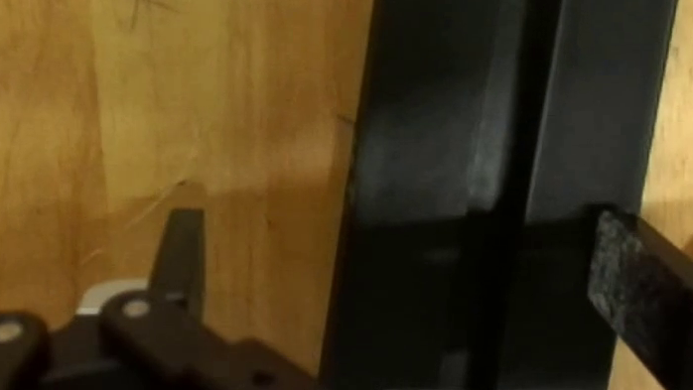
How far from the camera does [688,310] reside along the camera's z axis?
135 millimetres

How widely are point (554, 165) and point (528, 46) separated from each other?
0.027 metres

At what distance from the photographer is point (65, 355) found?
0.109 metres

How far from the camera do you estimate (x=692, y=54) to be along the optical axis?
0.182m

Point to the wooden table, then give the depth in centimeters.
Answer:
(24,70), 16.1 centimeters

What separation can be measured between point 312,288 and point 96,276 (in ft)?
0.171

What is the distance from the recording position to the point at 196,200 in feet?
0.563

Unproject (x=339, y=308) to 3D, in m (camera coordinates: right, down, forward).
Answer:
(-0.002, 0.025, 0.165)

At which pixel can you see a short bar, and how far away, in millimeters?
(435, 141), 161 millimeters

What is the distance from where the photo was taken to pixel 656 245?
14.5 cm

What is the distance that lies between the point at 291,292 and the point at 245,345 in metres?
0.079

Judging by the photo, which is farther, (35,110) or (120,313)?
(35,110)

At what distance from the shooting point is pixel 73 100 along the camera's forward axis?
164mm

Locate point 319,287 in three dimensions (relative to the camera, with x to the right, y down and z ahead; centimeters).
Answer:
(-0.7, 2.2, 17.9)

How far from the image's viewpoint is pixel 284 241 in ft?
0.578

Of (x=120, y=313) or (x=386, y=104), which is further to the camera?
(x=386, y=104)

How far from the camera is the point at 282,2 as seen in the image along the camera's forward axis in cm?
16.6

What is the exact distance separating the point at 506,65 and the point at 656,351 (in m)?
0.065

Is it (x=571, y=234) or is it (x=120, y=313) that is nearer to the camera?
(x=120, y=313)
